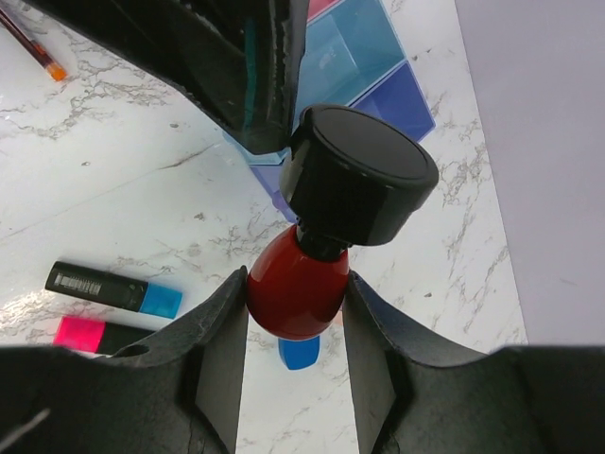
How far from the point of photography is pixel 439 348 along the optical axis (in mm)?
73

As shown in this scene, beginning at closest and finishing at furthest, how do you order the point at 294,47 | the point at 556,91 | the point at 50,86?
the point at 294,47
the point at 50,86
the point at 556,91

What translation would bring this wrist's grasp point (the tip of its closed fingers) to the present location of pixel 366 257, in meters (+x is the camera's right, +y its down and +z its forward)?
(0.081, 0.015, 0.297)

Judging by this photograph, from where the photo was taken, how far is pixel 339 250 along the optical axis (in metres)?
0.121

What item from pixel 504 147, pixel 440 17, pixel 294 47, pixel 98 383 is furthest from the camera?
pixel 504 147

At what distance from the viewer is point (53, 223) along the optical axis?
0.962 ft

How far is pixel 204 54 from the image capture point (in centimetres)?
7.7

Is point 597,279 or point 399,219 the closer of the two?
point 399,219

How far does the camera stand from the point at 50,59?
0.900 ft

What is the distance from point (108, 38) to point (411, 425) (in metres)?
0.091

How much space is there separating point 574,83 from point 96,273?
51.3 centimetres

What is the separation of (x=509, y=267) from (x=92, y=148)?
1.944ft

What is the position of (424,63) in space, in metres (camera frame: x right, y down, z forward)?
(0.152, -0.201, 0.450)

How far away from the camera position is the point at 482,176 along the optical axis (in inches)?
20.69

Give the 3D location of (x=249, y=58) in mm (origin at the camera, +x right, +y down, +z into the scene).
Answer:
(-10, -34, 73)

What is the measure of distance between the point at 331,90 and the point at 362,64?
43 mm

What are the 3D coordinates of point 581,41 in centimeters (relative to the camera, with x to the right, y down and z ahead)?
(28.7, -19.0, 37.4)

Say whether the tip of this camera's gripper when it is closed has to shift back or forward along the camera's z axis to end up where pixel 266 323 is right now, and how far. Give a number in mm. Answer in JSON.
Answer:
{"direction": "back", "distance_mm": 20}

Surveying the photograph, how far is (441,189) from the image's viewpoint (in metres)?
0.491

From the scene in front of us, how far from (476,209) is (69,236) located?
49.9 cm

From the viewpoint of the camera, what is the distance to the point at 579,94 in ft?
1.301

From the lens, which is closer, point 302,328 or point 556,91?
point 302,328

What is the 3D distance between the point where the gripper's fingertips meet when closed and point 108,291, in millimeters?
224

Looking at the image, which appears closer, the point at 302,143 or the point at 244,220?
the point at 302,143

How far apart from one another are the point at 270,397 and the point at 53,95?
1.161ft

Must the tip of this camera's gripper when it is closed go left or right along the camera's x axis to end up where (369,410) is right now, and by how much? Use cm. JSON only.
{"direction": "right", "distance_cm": 1.8}

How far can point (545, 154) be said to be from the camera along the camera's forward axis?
459 millimetres
